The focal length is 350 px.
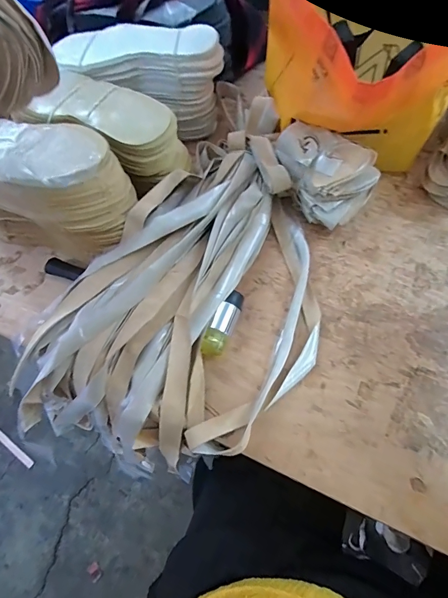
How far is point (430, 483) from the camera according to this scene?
1.110 feet

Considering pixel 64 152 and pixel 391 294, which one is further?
pixel 391 294

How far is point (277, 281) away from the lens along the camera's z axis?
1.509ft

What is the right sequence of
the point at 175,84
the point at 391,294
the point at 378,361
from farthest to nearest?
1. the point at 175,84
2. the point at 391,294
3. the point at 378,361

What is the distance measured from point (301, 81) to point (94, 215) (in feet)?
1.030

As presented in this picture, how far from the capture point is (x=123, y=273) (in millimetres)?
420

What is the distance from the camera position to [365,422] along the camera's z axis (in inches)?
14.51

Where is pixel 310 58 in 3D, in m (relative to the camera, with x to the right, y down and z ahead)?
(0.107, -0.300, 0.437)

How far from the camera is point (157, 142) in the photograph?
42.5 centimetres

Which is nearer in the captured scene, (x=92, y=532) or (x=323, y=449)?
(x=323, y=449)

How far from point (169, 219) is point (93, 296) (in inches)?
5.10

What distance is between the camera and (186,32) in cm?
51.3

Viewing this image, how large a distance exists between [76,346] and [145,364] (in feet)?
0.276

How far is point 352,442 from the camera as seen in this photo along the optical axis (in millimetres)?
360

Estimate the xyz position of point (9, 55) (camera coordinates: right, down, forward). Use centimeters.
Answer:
(-16.1, -18.3, 26.3)

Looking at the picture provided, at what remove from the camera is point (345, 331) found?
0.421 m

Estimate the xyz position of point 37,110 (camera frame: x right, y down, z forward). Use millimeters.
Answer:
(-240, -242, 450)

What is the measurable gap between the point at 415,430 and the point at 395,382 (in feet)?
0.168

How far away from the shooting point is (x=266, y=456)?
14.09 inches

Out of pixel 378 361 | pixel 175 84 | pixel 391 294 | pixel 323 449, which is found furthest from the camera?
pixel 175 84

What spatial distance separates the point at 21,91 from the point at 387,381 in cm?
45.1

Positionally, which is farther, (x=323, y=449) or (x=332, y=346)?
(x=332, y=346)

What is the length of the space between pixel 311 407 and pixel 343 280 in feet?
0.568
